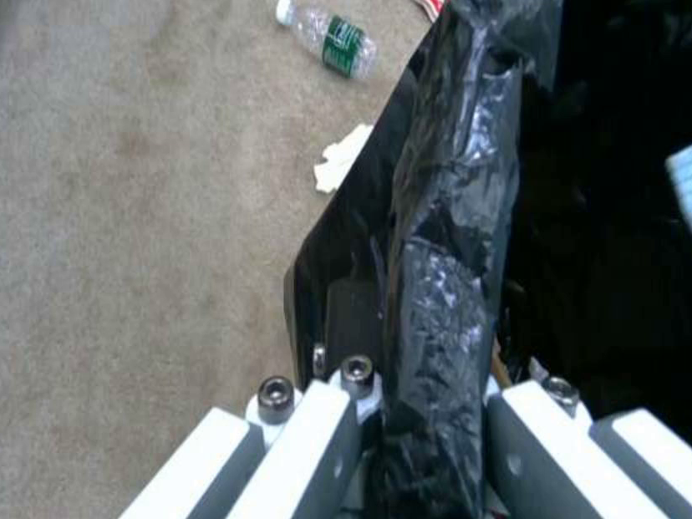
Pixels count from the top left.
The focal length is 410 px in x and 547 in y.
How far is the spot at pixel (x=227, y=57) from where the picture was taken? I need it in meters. approximately 0.654 meters
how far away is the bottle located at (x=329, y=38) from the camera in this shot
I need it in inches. approximately 26.1 inches
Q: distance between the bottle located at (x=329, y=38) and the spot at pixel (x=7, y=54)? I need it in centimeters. approximately 44.8 centimeters
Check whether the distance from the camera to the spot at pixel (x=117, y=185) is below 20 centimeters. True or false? false
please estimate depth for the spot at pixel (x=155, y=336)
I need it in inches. approximately 19.3 inches
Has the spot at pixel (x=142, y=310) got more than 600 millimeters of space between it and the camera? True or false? false
